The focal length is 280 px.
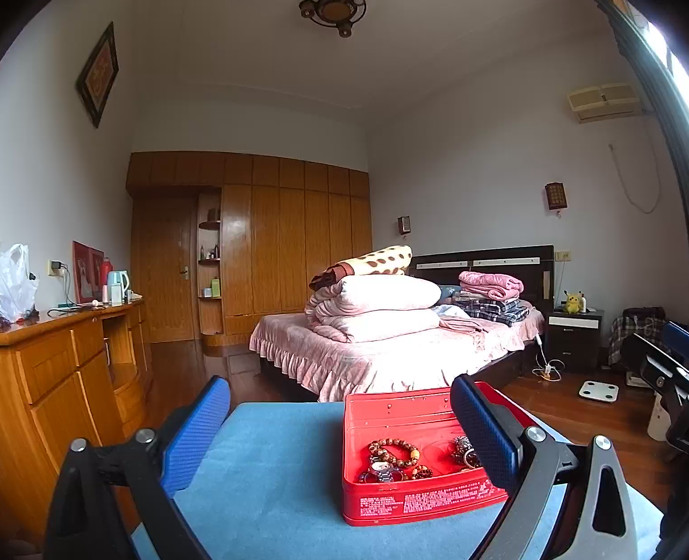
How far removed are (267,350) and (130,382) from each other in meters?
1.107

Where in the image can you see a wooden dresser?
(48, 365)

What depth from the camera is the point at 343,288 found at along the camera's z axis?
4.097ft

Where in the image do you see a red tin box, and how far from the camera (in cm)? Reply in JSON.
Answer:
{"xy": [411, 500], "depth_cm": 19.8}

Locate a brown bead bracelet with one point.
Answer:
[393,450]

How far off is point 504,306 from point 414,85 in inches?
122.03

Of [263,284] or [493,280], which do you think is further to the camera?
[263,284]

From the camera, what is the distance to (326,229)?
3.953 meters

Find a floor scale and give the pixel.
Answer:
(599, 390)

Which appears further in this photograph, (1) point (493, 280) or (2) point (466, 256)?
(2) point (466, 256)

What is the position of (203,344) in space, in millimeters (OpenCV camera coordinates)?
(-1887, 842, 3279)

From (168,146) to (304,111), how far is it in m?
2.084

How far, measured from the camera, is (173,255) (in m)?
3.312

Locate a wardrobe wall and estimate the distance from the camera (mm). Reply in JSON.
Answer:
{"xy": [272, 243], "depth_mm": 3538}

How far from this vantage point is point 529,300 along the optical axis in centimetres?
214.3

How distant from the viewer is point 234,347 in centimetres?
317.8

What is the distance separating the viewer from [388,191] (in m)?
3.986

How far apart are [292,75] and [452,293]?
10.650ft

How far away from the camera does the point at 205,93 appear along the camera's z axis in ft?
9.153

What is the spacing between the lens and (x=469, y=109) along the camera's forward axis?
262.9 centimetres

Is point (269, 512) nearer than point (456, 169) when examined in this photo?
Yes

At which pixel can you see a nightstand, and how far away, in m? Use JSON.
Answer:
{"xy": [573, 333], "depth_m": 1.519}

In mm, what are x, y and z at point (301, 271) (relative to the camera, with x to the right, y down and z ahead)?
(-585, -112, 3732)
